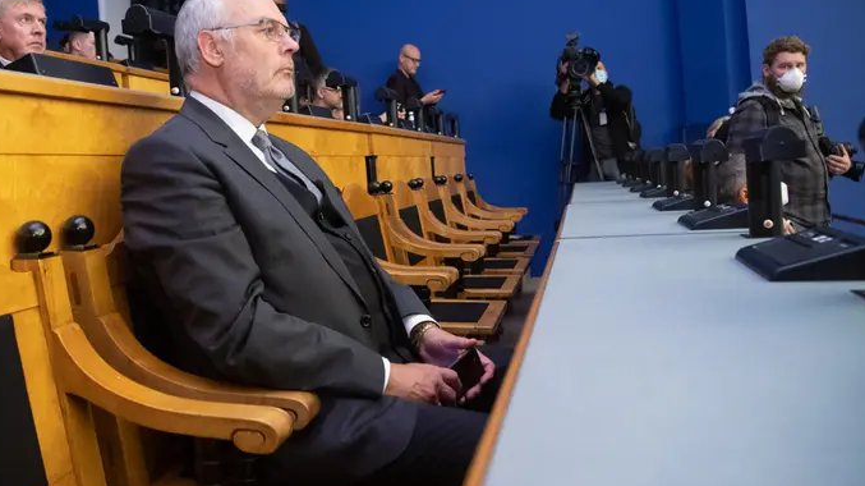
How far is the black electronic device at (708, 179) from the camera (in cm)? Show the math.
Edges: (707, 138), (713, 206)
Actual span ≈ 18.0 cm
Span in the image = √((713 - 707)² + (206 - 138)²) = 68 px
Focal length ≈ 710 px
Distance = focal length × actual span / span in the image = 710 × 18.0 / 68 = 187.9 cm
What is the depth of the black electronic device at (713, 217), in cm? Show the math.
Edges: (677, 220), (748, 217)
Actual span ≈ 15.9 cm
Span in the image = √((748 - 677)² + (220 - 217)²) = 71 px
Distance = focal length × actual span / span in the image = 710 × 15.9 / 71 = 159.0 cm
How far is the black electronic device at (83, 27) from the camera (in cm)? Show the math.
Edges: (53, 28), (107, 37)
Actual span ≈ 24.7 cm
Span in the image = √((107 - 53)² + (37 - 28)²) = 55 px
Distance = focal length × actual span / span in the image = 710 × 24.7 / 55 = 318.9 cm
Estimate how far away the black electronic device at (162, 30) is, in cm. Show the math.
Edges: (125, 13), (185, 87)
Actual span ≈ 19.1 cm
Span in the image = √((185 - 125)² + (87 - 13)²) = 95 px
Distance = focal length × actual span / span in the image = 710 × 19.1 / 95 = 142.7 cm
